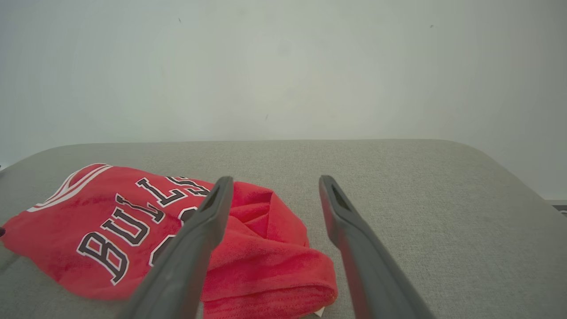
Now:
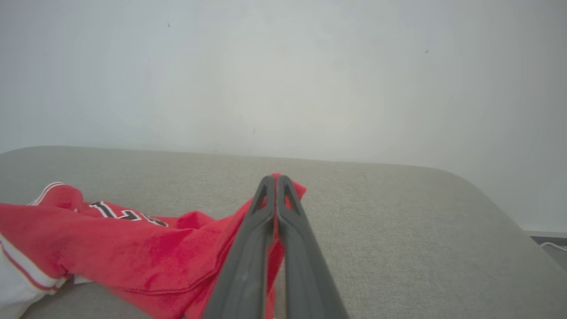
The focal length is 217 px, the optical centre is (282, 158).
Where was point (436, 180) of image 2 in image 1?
[447, 150]
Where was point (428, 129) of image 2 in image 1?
[437, 103]
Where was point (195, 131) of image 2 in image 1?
[211, 122]
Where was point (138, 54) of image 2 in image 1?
[153, 51]
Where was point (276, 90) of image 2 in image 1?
[286, 76]
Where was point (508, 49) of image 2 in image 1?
[512, 18]
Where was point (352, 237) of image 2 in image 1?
[369, 200]
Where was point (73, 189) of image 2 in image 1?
[117, 172]
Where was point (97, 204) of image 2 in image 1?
[144, 183]
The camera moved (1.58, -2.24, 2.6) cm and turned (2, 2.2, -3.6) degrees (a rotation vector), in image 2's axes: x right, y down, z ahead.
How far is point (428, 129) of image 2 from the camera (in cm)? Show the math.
Same point in image 1: (437, 103)
Lens distortion: small
With the camera's turn undone = (437, 103) rotated by (-2, -2.2, 3.6) degrees = (426, 122)
Shift in y = 122 − 129 = -7 px, too small to triangulate
Estimated depth ≈ 50.8 cm
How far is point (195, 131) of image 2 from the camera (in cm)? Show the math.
Same point in image 1: (211, 122)
Lens distortion: small
With the camera's turn undone = (211, 122) rotated by (-2, -2.2, 3.6) degrees = (204, 125)
Shift in x = 204 − 195 = 9 px, too small to triangulate
Estimated depth ≈ 58.9 cm
